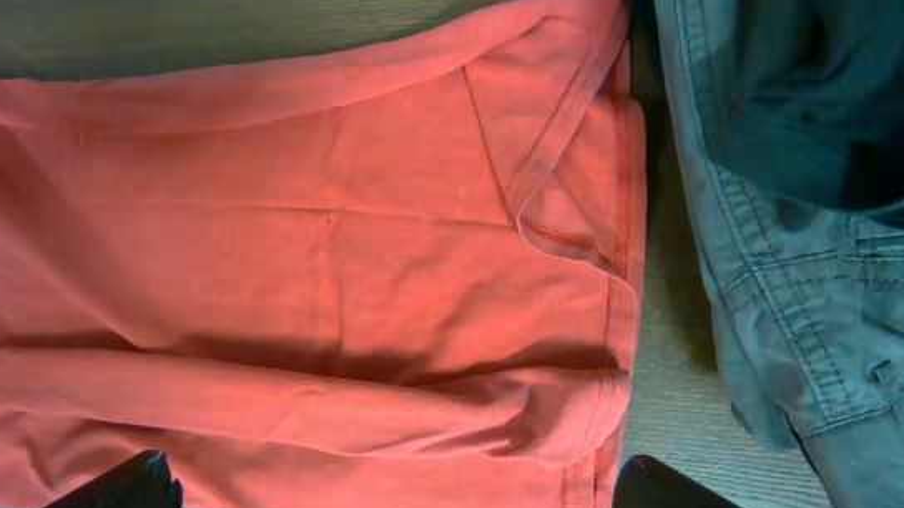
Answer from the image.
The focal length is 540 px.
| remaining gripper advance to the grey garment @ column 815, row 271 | 4.5 in |
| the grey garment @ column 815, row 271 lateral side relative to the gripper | right |
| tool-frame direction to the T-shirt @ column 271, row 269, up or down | down |
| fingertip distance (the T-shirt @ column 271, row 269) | 9.3 in |
